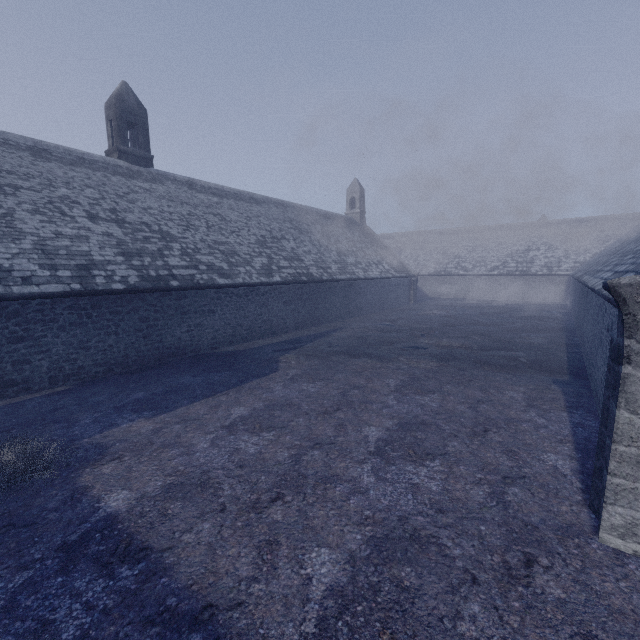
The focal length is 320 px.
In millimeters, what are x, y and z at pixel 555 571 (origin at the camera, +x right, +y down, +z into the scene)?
(2702, 2886, 3672)

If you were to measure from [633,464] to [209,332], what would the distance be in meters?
13.3

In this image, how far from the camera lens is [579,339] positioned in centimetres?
1508

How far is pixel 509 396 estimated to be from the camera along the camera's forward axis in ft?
28.6

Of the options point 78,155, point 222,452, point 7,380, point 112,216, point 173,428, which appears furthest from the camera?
point 78,155

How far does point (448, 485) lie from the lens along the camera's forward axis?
5.15 m

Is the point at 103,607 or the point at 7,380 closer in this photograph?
the point at 103,607

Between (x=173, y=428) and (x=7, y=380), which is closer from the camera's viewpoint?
(x=173, y=428)

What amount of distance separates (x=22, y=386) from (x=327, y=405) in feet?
28.5

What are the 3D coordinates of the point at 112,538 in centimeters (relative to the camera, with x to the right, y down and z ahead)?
(-272, 286, 419)

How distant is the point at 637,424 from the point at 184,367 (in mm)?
11747

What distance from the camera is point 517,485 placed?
5.14 m

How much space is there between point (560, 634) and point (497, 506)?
5.57 feet

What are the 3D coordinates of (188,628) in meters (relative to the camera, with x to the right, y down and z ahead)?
(-1.28, 3.01, 3.12)

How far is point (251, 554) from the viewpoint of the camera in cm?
393

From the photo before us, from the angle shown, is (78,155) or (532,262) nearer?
(78,155)

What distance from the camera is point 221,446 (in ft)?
20.9

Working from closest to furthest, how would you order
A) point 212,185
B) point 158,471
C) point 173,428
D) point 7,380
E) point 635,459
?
point 635,459
point 158,471
point 173,428
point 7,380
point 212,185

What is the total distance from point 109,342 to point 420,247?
41.2 m

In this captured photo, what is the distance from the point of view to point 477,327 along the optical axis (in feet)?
62.7

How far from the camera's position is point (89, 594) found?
11.4ft

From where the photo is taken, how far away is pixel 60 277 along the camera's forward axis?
9.83 metres

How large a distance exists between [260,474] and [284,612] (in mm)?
2336
